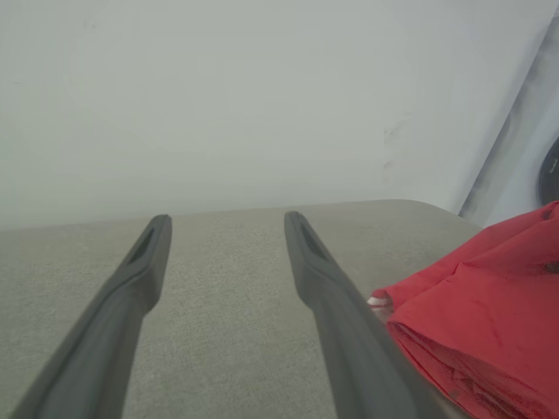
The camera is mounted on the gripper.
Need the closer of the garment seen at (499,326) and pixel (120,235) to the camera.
The garment seen at (499,326) is nearer the lens.
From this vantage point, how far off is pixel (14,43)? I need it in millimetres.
The depth is 353mm.
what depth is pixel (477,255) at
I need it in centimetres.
I'd say 33.7cm.
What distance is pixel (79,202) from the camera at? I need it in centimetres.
The depth is 49.5cm.
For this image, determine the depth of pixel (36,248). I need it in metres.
About 0.296m from the camera.
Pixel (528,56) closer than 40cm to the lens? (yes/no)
no
